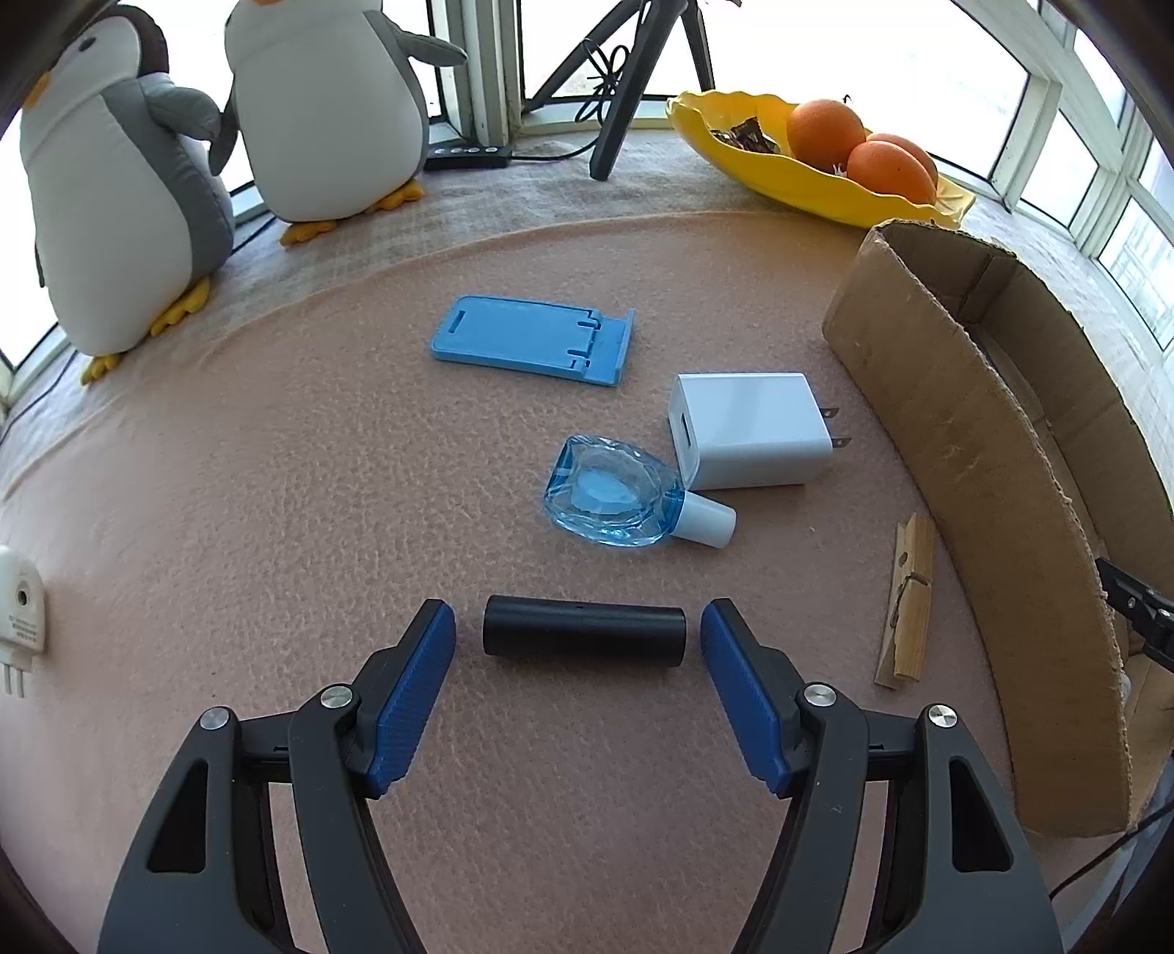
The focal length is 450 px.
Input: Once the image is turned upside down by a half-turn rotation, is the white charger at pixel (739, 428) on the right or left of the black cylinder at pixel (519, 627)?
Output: left
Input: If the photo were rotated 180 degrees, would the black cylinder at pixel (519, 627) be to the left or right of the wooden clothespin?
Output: right
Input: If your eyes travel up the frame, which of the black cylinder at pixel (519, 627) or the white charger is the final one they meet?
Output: the white charger
